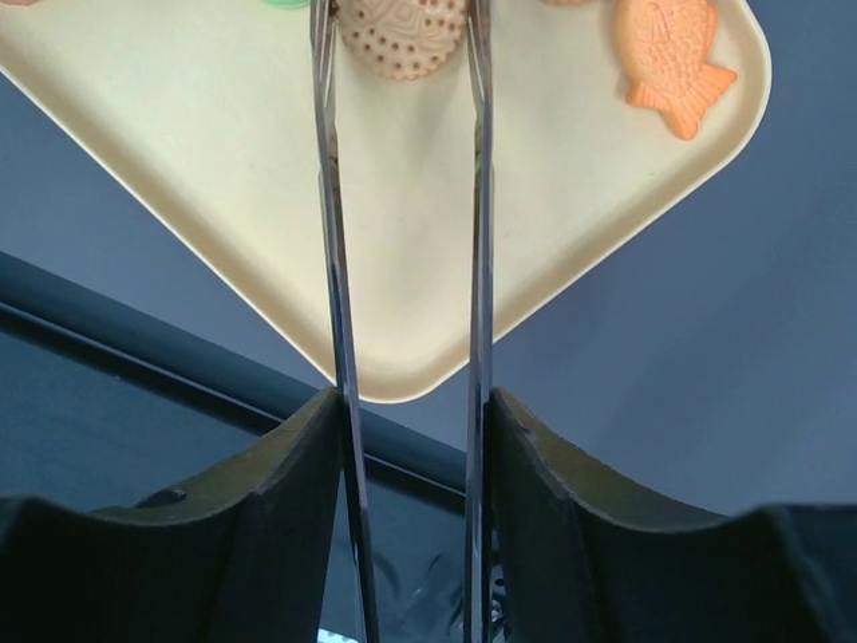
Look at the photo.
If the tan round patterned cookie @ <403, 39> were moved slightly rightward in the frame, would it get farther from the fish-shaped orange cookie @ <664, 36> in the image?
no
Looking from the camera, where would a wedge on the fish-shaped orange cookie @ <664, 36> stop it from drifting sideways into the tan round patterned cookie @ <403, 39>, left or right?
left
